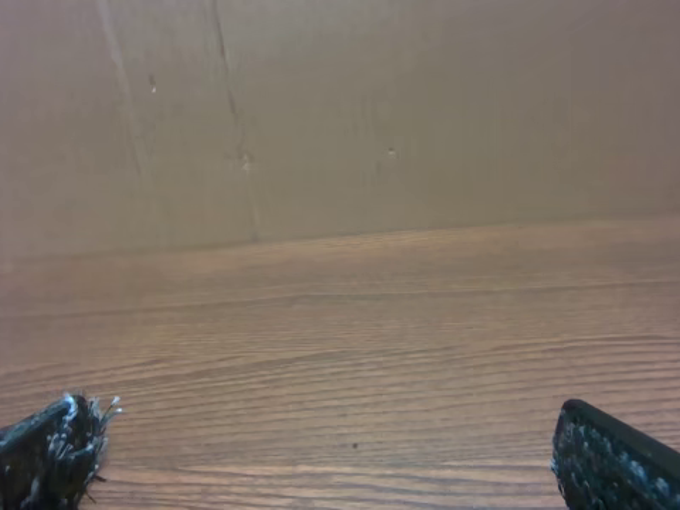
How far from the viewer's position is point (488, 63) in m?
0.539

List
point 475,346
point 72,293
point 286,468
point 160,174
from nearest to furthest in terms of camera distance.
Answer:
point 286,468 < point 475,346 < point 72,293 < point 160,174

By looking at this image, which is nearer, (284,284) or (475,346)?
(475,346)

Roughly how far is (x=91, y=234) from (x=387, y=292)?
45.9 centimetres

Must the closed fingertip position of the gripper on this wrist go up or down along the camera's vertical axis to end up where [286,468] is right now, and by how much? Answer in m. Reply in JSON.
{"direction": "down", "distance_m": 0.107}

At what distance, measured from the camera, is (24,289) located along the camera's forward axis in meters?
0.599

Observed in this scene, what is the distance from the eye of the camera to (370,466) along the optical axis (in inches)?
11.76

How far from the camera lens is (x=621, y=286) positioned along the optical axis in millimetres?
455

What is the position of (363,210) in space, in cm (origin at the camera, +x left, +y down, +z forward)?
(-3.2, -6.1, 62.8)

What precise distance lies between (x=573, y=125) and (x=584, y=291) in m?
0.227

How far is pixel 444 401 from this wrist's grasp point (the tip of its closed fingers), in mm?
271

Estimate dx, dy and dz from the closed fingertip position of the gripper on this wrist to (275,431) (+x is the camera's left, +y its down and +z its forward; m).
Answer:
(0.046, 0.094, 0.240)

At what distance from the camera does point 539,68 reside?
538mm

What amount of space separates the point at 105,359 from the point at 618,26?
0.650 m

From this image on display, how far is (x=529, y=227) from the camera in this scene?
600 mm

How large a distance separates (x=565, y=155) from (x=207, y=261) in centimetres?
48.2

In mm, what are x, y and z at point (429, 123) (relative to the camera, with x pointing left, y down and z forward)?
(-112, -163, 573)

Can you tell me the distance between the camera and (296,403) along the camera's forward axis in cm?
35.8

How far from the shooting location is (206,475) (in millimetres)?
306

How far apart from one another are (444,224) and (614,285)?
227mm

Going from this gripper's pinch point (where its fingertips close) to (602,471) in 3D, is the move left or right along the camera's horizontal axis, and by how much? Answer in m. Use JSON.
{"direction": "right", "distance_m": 0.047}

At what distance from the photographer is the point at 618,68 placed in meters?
0.532

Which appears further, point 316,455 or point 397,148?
point 397,148

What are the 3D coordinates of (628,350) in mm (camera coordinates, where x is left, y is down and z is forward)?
(-232, 77, 372)

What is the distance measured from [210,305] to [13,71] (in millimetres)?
406

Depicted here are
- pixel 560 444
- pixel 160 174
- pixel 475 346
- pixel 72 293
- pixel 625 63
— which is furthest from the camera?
pixel 160 174

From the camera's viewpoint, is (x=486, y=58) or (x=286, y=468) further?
(x=486, y=58)
